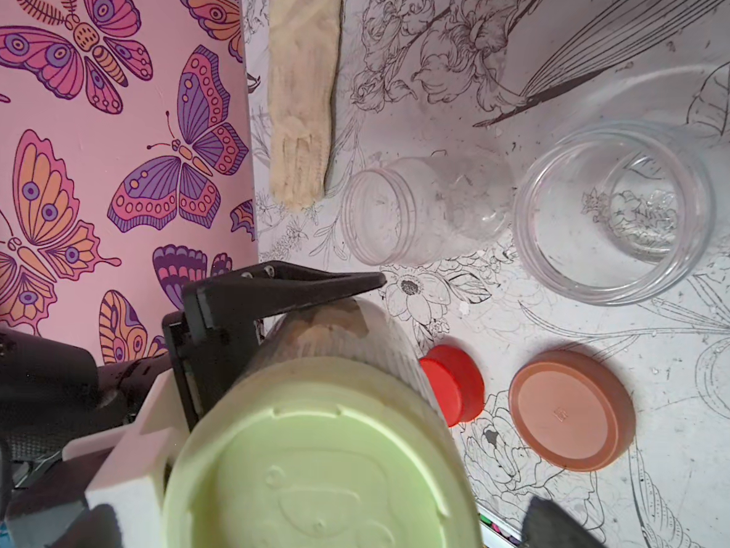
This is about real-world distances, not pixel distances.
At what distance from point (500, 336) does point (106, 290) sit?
0.561m

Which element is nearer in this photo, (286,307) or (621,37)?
(286,307)

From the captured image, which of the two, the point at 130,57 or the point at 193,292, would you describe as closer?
the point at 193,292

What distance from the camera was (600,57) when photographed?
0.293 meters

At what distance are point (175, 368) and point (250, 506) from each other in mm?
105

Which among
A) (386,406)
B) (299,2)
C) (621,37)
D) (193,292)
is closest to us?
(386,406)

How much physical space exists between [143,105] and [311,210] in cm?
30.6

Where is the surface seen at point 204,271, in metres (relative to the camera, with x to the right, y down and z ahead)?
(-0.283, -0.004, 0.703)

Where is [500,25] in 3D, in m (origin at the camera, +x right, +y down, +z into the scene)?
(0.101, -0.175, 0.336)

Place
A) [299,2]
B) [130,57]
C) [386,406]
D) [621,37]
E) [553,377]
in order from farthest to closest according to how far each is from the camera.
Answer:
[130,57], [299,2], [553,377], [621,37], [386,406]

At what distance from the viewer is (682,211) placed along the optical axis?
19.0 cm

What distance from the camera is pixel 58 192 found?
21.26 inches

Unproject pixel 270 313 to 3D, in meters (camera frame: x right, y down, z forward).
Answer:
(-0.041, 0.016, 0.175)

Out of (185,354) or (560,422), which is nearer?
(185,354)

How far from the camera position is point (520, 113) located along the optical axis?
1.101 feet

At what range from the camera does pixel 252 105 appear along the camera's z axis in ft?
2.030

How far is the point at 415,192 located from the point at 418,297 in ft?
0.586

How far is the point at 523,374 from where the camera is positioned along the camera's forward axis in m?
0.344

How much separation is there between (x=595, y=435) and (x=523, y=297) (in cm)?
10.6

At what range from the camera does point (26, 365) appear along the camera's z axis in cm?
17.4

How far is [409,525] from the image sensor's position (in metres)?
0.094

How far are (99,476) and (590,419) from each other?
31.3 cm

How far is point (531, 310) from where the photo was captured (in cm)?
35.3
